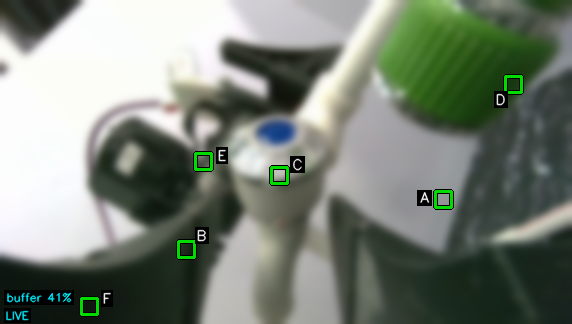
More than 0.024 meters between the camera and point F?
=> Yes.
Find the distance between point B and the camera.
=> 0.097 meters.
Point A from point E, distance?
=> 0.649 meters.
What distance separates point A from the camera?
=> 0.713 meters.
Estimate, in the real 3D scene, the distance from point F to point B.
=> 0.043 meters.
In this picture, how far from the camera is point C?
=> 0.110 meters.
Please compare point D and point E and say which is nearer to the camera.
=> Point D.
